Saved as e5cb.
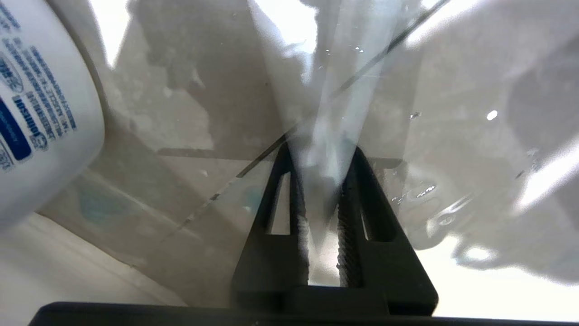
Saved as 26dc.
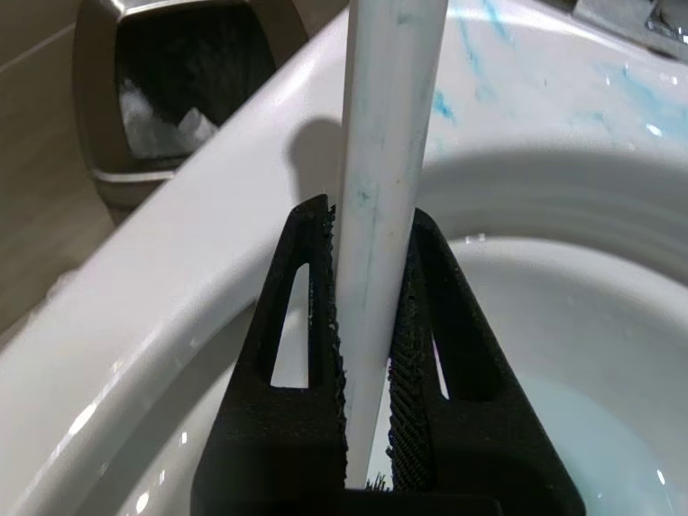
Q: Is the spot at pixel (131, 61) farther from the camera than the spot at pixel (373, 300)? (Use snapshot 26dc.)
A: yes
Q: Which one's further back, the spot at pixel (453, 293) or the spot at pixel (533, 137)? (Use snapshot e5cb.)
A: the spot at pixel (453, 293)
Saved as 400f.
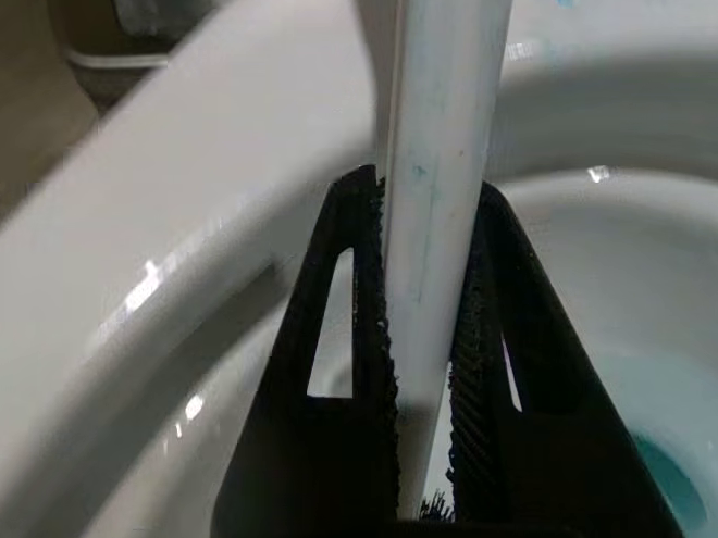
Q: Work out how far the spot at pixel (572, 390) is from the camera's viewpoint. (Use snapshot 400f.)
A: 8.6 centimeters
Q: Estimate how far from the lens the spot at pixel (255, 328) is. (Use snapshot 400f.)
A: 22.7 centimeters
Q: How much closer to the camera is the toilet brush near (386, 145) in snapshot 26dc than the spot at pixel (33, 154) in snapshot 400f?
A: 53.6 centimeters
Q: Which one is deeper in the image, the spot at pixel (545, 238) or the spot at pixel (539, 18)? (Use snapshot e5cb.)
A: the spot at pixel (545, 238)
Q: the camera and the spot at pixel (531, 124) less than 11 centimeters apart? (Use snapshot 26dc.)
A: no
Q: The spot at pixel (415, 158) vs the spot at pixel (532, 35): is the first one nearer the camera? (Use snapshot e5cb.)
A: no
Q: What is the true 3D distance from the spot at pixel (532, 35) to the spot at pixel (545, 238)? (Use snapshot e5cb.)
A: 8.3 centimeters
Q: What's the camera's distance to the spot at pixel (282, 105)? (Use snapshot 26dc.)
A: 24.7 centimeters
